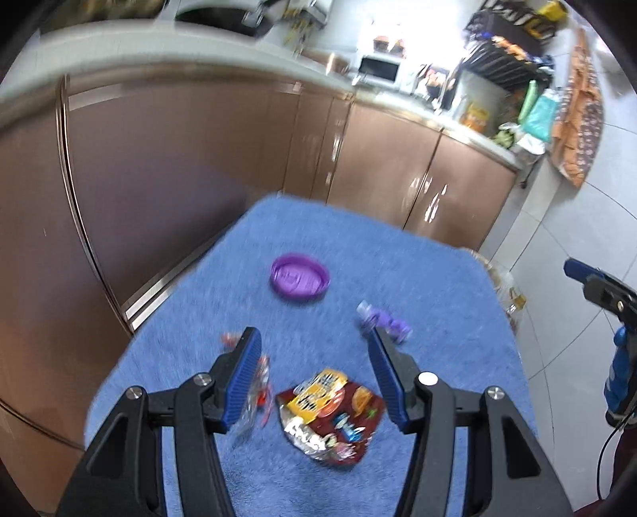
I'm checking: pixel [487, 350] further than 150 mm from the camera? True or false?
True.
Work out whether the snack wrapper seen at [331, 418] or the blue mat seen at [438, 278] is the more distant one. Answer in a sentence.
Comparing the snack wrapper seen at [331, 418] with the blue mat seen at [438, 278], the object at greater depth is the blue mat.
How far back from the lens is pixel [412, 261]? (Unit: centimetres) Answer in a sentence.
In this image, the depth of pixel [412, 261] is roughly 47.8 cm.
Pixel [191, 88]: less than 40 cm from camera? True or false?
True.
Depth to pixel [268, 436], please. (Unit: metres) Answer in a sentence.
Relative to the camera, pixel [268, 436] sits at a depth of 0.196 m.
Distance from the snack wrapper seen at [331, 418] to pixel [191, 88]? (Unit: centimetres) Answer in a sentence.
The estimated distance from the snack wrapper seen at [331, 418] to pixel [191, 88] is 43.5 cm.
